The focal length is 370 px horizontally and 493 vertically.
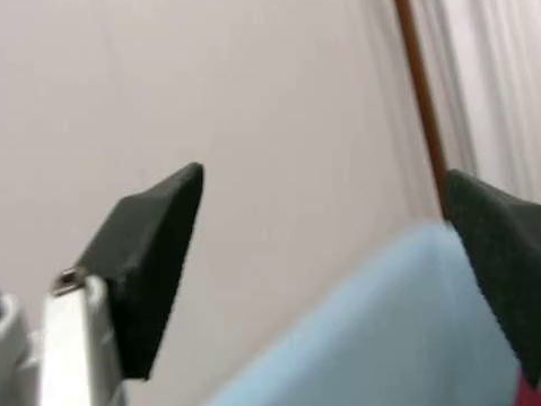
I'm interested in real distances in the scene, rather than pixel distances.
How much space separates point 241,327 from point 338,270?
0.28 meters

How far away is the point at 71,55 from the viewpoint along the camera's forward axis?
0.64m

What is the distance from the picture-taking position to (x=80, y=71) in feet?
2.11

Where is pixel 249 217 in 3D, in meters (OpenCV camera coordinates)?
(-0.045, 0.023, 0.799)

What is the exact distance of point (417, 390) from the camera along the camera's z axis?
28.07 inches

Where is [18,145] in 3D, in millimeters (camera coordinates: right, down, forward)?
(-382, -66, 578)

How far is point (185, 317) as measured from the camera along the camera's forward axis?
2.307ft

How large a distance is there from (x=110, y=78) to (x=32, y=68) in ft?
0.38

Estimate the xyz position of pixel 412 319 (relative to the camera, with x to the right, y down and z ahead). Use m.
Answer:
(0.279, 0.170, 0.708)

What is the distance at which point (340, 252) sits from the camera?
3.045ft

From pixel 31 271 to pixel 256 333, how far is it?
407 mm

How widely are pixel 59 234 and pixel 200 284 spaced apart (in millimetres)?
249

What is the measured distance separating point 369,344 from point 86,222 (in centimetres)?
52.2

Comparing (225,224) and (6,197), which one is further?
(225,224)

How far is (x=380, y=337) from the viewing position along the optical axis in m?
0.69

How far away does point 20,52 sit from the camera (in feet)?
1.95

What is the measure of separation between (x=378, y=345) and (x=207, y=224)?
37.5 centimetres

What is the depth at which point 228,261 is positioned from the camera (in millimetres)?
763

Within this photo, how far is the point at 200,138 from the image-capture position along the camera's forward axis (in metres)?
0.75

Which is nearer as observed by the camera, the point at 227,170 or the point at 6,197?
the point at 6,197
